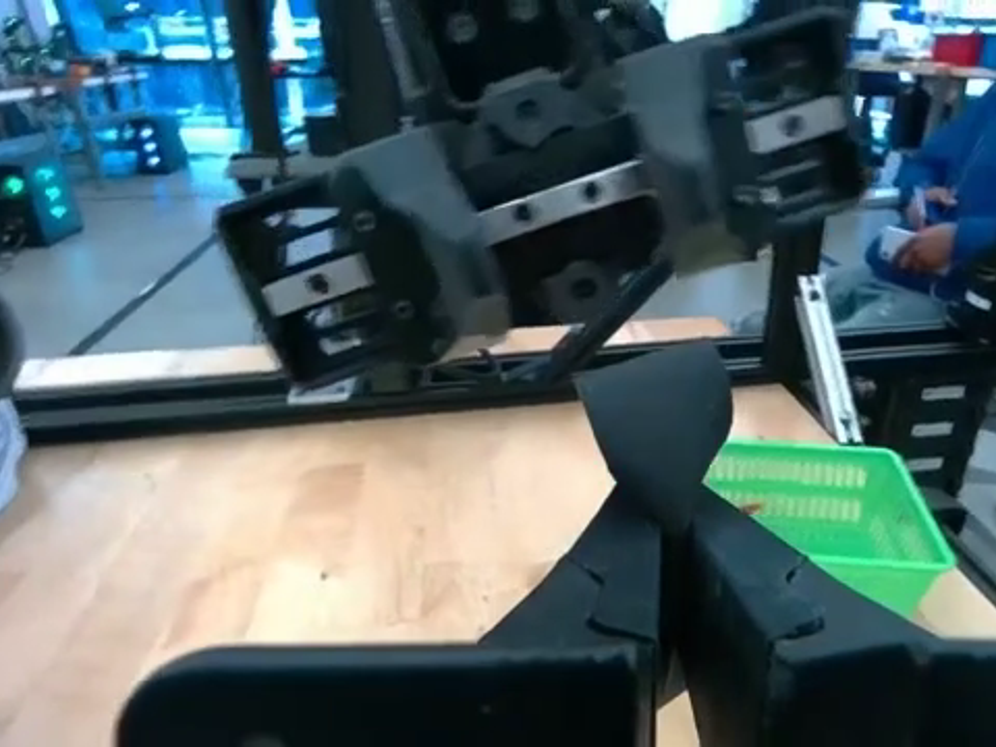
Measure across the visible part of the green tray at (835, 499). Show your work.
Real size ~ 13.3 cm
Edges: (763, 442), (943, 571)
Size in the image = sqrt((943 - 763)**2 + (571 - 442)**2) = 221 px
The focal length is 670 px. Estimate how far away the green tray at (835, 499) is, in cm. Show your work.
Depth = focal length * real size / size in the image = 670 * 13.3 / 221 = 40.3 cm
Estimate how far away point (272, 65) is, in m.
0.914
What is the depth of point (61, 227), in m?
3.861
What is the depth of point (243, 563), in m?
0.412
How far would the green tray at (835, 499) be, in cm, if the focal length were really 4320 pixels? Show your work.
Depth = focal length * real size / size in the image = 4320 * 13.3 / 221 = 260.0 cm
